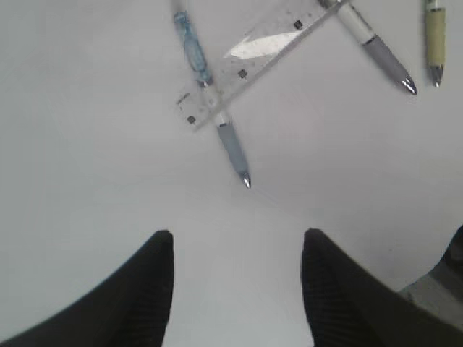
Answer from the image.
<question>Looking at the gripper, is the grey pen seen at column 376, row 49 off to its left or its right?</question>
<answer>right</answer>
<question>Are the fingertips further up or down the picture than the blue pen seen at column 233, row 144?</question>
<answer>down</answer>
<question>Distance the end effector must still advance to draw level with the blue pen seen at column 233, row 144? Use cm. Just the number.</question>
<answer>15.7</answer>
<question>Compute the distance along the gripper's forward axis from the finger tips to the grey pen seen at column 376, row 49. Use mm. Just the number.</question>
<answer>166</answer>
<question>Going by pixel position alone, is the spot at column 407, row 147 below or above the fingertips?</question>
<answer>above</answer>
